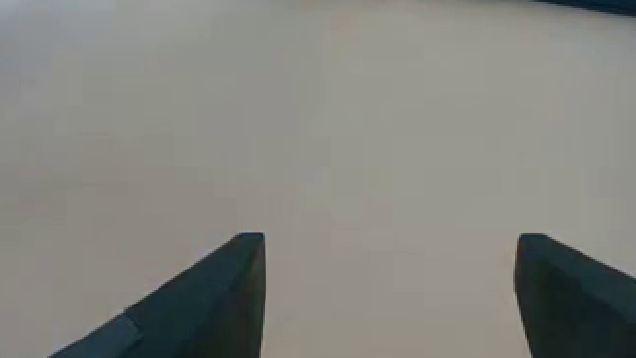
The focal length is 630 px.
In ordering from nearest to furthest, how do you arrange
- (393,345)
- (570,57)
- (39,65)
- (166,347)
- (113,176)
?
1. (166,347)
2. (393,345)
3. (113,176)
4. (39,65)
5. (570,57)

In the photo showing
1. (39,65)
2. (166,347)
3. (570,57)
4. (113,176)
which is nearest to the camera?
(166,347)

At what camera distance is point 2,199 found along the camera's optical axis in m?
0.297

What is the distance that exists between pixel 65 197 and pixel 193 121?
9.1cm

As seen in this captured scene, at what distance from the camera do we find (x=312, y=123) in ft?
1.253

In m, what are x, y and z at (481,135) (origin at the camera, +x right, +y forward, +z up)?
(0.104, 0.396, 0.028)

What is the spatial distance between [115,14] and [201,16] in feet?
0.207

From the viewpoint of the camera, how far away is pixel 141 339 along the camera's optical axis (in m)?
0.069

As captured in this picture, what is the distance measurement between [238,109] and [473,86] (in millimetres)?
173

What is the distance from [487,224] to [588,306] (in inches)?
9.92

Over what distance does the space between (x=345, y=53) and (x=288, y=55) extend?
0.043 meters

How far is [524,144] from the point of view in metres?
0.393

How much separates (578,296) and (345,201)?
0.244 meters

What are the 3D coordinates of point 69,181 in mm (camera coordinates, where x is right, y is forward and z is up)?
(-122, 313, -1)

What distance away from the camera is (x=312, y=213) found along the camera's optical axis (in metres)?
0.317

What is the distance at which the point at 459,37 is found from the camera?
507 millimetres

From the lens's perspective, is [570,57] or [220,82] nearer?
[220,82]

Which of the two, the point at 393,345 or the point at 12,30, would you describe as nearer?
the point at 393,345

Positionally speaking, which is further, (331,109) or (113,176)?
(331,109)

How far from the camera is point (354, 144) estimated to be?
37.0cm

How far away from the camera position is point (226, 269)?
0.090 metres

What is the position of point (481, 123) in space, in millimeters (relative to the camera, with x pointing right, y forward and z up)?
(107, 406, 36)

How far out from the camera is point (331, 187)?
0.335m
